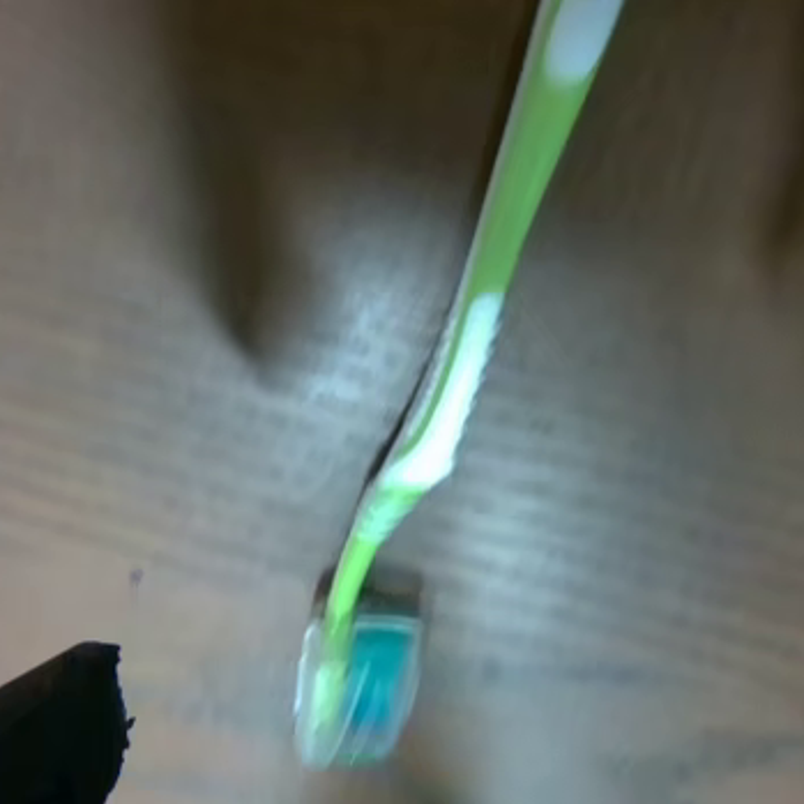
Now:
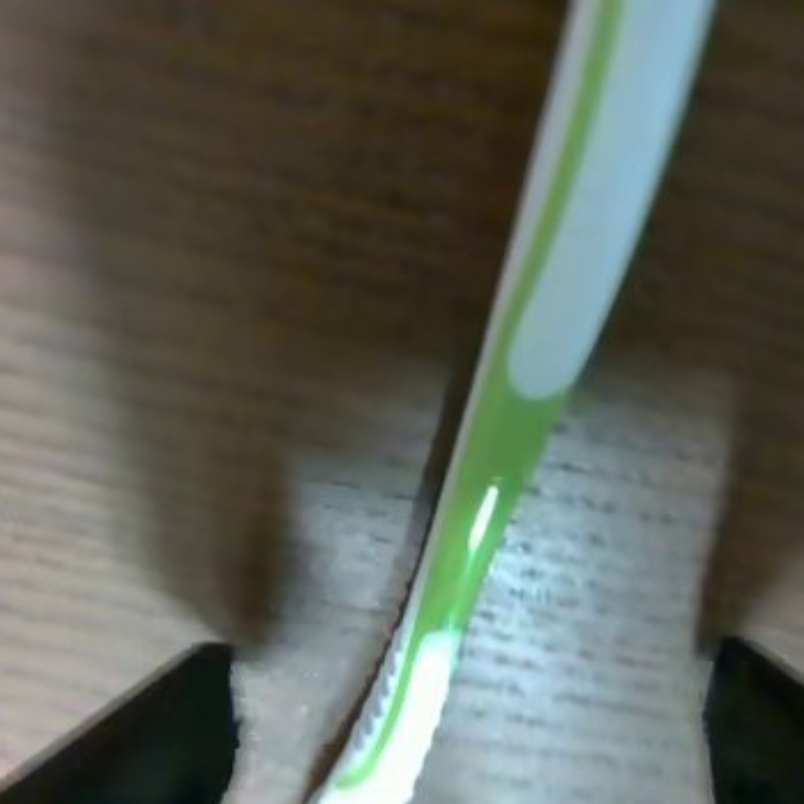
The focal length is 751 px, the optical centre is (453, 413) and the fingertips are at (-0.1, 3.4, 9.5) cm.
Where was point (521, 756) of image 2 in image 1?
[538, 457]
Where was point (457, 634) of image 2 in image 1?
[499, 298]
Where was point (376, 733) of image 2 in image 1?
[428, 401]
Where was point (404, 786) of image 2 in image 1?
[448, 452]
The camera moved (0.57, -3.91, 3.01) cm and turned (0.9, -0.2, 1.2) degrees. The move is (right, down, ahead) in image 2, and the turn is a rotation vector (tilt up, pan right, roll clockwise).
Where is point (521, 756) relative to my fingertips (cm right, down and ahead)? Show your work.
Same point in image 1: (538, 457)
Lens distortion: small
Without the rotation = (538, 457) rotated by (-0.9, 0.2, -1.2) degrees = (542, 467)
Parallax in y = 467 − 756 = -289 px
Pixels from centre = 467 − 413 = 54 px
Depth = (focal length × move down − pixels from centre × move ahead) ÷ parallax = (751 × (-3.91) − 54 × 3.01) ÷ (-289) = (-2936.41 − 162.54) ÷ (-289) = -3098.95 ÷ (-289) = 10.7 cm
Right of the camera = (x − centre x) × depth ÷ focal length = (521 − 453) × 10.7 ÷ 751 = 1.0 cm
Down from the camera = (y − centre y) × depth ÷ focal length = (756 − 413) × 10.7 ÷ 751 = 4.9 cm
Offset = (right, down, depth) − fingertips = (1.0, 4.9, 10.7) − (-0.1, 3.4, 9.5) = (1.1, 1.5, 1.2) cm
Between the fingers? no
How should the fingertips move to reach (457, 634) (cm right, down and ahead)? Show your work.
Same point in image 1: (499, 298)
Lens distortion: small
Without the rotation = (499, 298) rotated by (-0.9, 0.2, -1.2) degrees = (499, 309)
Parallax in y = 309 − 634 = -325 px
Pixels from centre = 309 − 413 = -104 px
Depth = (focal length × move down − pixels from centre × move ahead) ÷ parallax = (751 × (-3.91) − (-104) × 3.01) ÷ (-325) = (-2936.41 − (-313.04)) ÷ (-325) = -2623.37 ÷ (-325) = 8.1 cm
Right of the camera = (x − centre x) × depth ÷ focal length = (457 − 453) × 8.1 ÷ 751 = 0.0 cm
Down from the camera = (y − centre y) × depth ÷ focal length = (634 − 413) × 8.1 ÷ 751 = 2.4 cm
Offset = (right, down, depth) − fingertips = (0.0, 2.4, 8.1) − (-0.1, 3.4, 9.5) = (0.1, -1.0, -1.4) cm
Between the fingers? maybe
